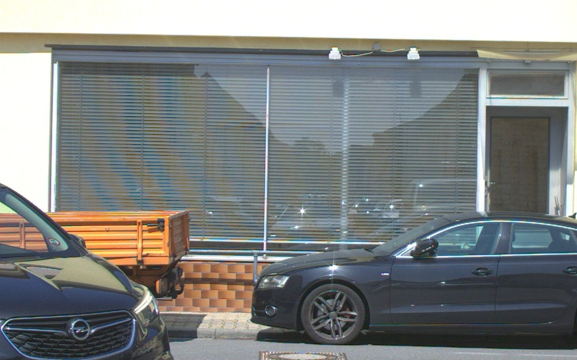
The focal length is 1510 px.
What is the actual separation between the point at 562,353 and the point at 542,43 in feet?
15.4

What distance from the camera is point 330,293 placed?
15.3 meters

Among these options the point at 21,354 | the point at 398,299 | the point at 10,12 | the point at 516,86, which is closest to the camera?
the point at 21,354

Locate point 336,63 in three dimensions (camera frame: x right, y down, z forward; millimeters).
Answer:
(585, -1403, 18252)

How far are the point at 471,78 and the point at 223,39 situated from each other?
9.99 ft

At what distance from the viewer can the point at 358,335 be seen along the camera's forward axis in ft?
49.8

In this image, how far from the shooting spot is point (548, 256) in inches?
606

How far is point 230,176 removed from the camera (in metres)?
22.3

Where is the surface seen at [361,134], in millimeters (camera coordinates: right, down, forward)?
(892, -558, 18353)

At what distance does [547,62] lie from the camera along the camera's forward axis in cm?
1804

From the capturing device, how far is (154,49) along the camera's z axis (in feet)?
59.7

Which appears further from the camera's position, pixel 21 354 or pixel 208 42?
pixel 208 42

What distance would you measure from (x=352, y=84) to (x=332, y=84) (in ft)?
0.79

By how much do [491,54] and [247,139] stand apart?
5.16m

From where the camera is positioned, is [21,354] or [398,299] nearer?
[21,354]

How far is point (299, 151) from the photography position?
2219cm

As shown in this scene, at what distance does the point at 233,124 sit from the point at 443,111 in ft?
15.8

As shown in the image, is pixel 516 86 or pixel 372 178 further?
pixel 516 86

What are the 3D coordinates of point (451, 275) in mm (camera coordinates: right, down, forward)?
(1633, 959, 15137)

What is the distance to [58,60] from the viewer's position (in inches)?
720

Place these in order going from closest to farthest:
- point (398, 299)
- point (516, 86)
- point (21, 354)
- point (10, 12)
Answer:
point (21, 354), point (398, 299), point (10, 12), point (516, 86)

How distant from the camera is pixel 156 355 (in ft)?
26.1

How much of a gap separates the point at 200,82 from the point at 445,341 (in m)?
7.14
